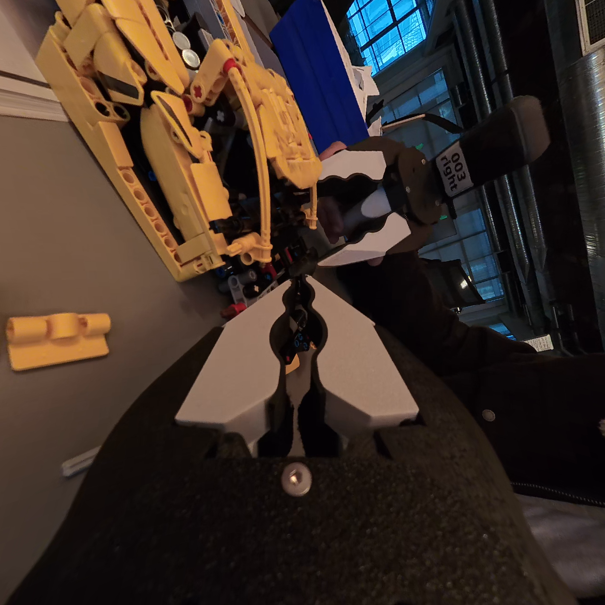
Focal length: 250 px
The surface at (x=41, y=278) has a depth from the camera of 3.4 in.
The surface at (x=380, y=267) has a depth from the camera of 14.4 in.
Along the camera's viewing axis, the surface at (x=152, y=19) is 3.8 in out.
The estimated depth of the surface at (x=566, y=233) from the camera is 150.3 in.
